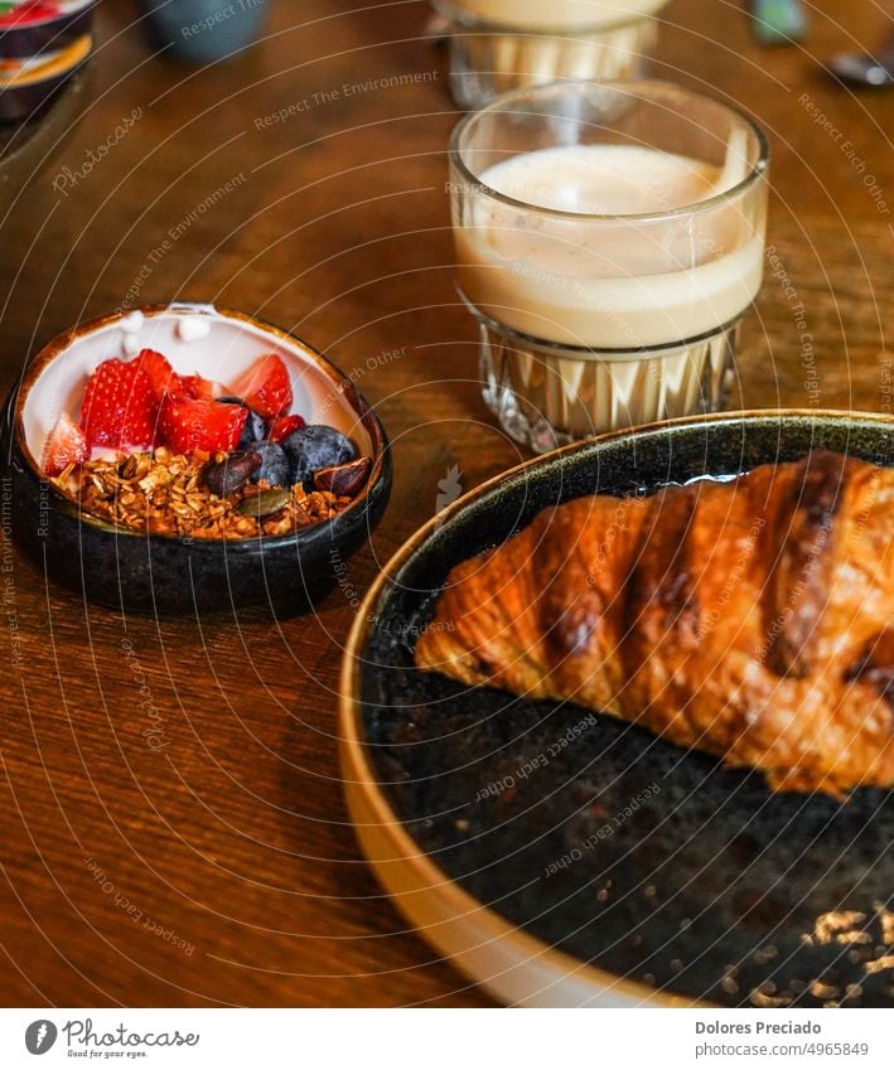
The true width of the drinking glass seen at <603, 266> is 9 cm.
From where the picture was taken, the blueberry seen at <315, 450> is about 48 cm away.
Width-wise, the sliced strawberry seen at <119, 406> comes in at 2 cm.
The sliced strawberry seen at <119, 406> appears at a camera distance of 49 cm.
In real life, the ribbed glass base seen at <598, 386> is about 7 cm long.
